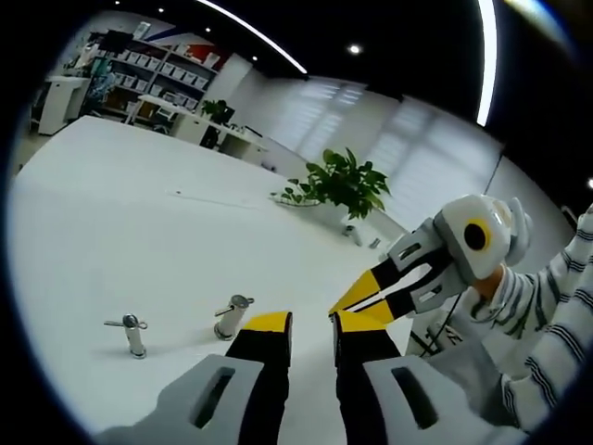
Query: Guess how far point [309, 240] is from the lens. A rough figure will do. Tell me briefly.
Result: From where the picture was taken, point [309, 240] is about 63 cm away.
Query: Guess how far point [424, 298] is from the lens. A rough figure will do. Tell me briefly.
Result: From where the picture was taken, point [424, 298] is about 14 cm away.
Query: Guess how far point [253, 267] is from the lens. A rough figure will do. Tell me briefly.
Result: From where the picture was taken, point [253, 267] is about 35 cm away.
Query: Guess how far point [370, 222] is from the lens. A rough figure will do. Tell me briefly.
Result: From where the picture was taken, point [370, 222] is about 253 cm away.
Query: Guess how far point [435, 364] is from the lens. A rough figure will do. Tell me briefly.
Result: From where the picture was taken, point [435, 364] is about 24 cm away.
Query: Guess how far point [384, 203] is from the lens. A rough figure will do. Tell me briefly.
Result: From where the picture was taken, point [384, 203] is about 245 cm away.
